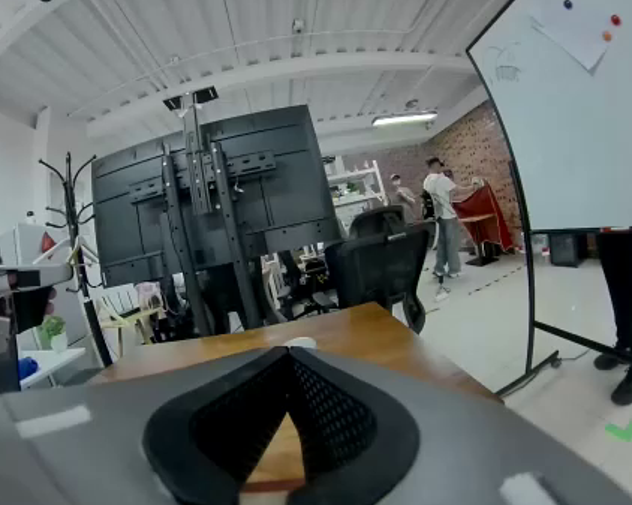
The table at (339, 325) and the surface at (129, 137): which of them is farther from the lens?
The surface at (129, 137).
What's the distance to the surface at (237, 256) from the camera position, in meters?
0.799 m.
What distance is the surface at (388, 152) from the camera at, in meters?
3.642 m.
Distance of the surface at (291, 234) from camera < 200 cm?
Yes.
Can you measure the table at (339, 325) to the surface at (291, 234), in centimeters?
43.0 cm.
